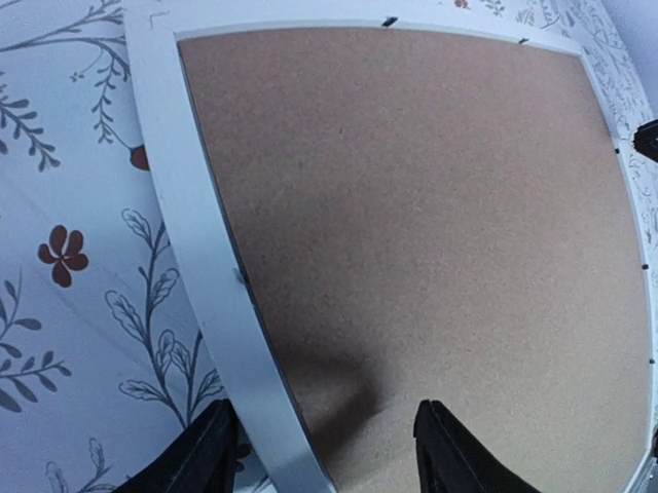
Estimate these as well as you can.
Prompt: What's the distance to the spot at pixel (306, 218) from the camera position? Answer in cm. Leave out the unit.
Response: 10.4

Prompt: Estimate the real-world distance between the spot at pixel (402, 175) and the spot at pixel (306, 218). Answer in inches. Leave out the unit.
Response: 1.5

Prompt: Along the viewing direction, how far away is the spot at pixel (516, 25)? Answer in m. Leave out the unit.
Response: 0.173

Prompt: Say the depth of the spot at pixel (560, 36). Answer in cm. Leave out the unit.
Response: 20.4

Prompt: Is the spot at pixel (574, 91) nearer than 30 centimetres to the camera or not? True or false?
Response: true

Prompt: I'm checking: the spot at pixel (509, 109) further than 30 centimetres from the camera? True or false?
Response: false

